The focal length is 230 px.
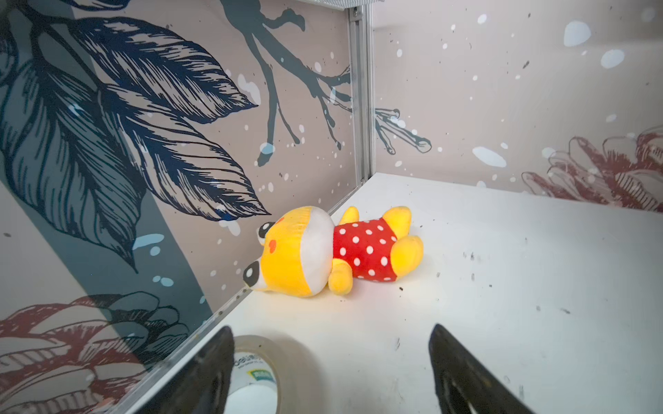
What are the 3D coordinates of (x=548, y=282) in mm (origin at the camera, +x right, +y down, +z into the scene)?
(254, 88, 271)

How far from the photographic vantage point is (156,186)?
0.26 m

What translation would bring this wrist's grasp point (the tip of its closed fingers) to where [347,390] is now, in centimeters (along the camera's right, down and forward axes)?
(1.6, 10.3, 10.9)

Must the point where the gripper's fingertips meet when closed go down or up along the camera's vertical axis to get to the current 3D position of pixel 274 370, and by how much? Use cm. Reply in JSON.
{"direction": "down", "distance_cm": 6.8}

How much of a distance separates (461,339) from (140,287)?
1.125 ft

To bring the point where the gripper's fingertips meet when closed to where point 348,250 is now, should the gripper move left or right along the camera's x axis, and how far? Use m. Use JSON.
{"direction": "right", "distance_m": 0.022}

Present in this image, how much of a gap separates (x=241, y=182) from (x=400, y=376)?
0.962ft

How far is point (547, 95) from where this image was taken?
0.40 meters

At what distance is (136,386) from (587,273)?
1.729 ft

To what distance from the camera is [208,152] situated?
29.7 cm

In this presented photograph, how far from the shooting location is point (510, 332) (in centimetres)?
22.9

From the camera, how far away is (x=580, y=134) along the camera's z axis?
39.6cm

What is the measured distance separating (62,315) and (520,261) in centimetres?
49.9

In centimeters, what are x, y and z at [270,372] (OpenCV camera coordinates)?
(-4.6, 12.2, 17.9)

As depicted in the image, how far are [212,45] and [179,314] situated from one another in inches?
12.47

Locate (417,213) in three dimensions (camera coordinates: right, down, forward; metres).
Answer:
(0.157, 0.019, 0.421)

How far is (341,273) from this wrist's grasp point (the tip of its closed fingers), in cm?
16.2

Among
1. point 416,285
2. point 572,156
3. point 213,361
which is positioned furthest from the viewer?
point 572,156

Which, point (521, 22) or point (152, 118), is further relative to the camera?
point (521, 22)

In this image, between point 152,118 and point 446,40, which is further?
point 446,40

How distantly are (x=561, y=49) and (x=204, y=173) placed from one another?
22.34 inches

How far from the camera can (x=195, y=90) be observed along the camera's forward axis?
0.896 feet

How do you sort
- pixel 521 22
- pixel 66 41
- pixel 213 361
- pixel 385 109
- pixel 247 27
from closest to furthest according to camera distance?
pixel 213 361
pixel 66 41
pixel 247 27
pixel 521 22
pixel 385 109

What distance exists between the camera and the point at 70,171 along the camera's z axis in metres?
0.20

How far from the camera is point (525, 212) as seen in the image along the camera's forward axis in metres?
0.39

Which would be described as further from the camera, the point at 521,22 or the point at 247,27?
the point at 521,22

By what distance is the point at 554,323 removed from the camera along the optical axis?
23.2 cm
